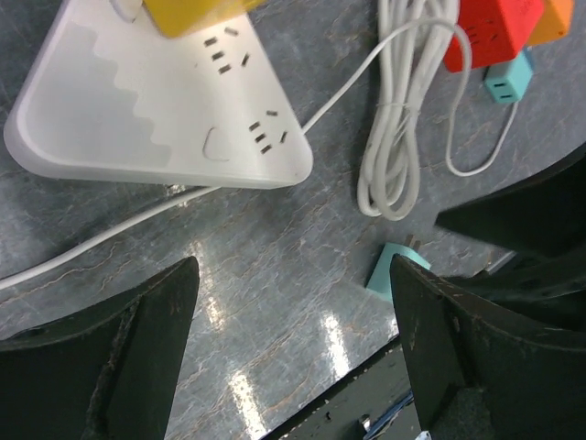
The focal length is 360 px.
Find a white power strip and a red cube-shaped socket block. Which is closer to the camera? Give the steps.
White power strip: pixel (123, 103), depth ≈ 13.3 cm
Red cube-shaped socket block: pixel (499, 27), depth ≈ 26.3 cm
Depths: 13.3 < 26.3
Closer to the camera: white power strip
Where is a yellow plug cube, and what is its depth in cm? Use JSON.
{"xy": [552, 27], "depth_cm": 34.4}
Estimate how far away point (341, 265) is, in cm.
27.4
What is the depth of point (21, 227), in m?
0.157
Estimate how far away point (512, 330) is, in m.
0.075
